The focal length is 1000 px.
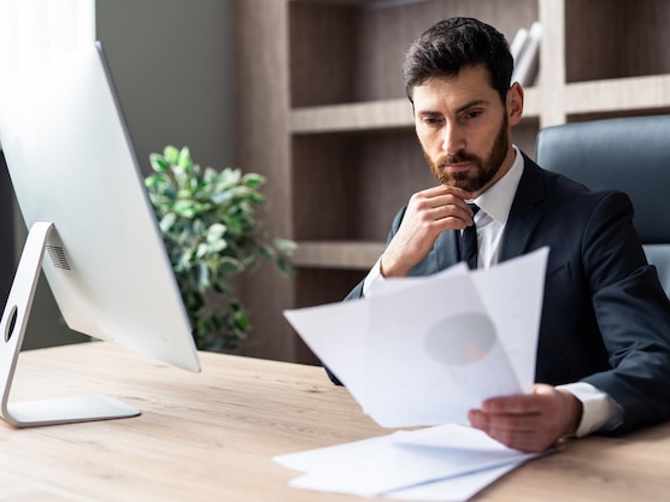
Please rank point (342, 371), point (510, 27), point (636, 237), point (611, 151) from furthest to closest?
point (510, 27) > point (611, 151) > point (636, 237) > point (342, 371)

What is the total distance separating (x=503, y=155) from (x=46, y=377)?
845mm

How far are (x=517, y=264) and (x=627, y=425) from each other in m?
0.38

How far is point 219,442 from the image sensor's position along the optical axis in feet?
3.96

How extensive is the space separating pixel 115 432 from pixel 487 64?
31.7 inches

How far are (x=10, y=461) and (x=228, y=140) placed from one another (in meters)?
2.99

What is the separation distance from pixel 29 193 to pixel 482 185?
0.70 m

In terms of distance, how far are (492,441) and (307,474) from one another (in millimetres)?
220

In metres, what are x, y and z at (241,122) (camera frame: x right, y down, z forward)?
(-0.38, -0.53, 4.07)

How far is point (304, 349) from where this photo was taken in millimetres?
3996

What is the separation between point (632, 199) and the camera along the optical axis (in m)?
1.80

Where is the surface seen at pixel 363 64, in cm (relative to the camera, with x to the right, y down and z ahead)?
(12, -77, 411)

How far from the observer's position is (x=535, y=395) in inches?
42.4

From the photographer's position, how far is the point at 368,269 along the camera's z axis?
3.80 metres

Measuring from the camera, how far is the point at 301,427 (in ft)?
4.17

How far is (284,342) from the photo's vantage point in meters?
3.94

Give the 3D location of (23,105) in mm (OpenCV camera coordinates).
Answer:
(-440, -206, 1414)

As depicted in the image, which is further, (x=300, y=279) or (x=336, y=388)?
(x=300, y=279)

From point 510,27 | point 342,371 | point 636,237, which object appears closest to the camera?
point 342,371

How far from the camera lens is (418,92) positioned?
5.22ft

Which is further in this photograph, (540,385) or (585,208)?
(585,208)

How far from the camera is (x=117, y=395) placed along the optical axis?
5.02 feet

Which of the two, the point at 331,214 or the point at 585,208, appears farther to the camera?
the point at 331,214
